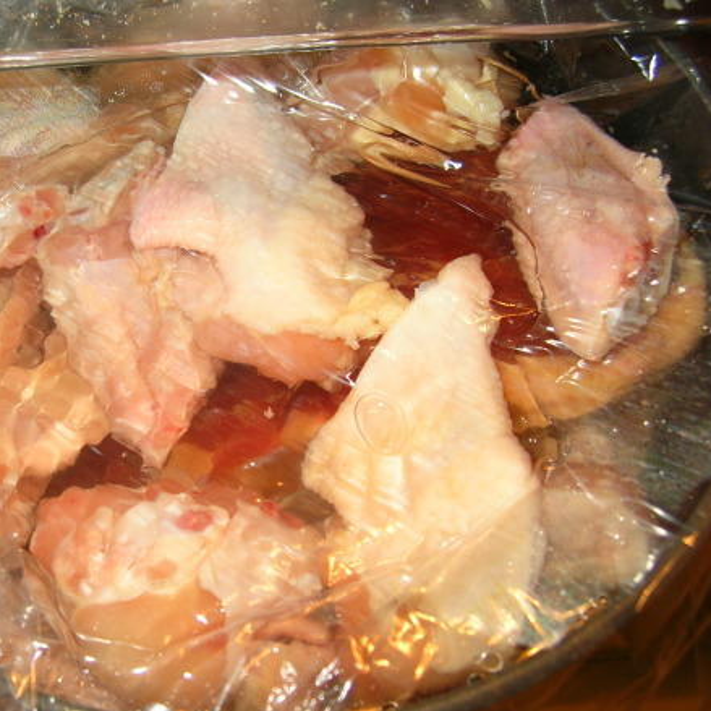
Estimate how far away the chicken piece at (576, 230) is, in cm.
30.1
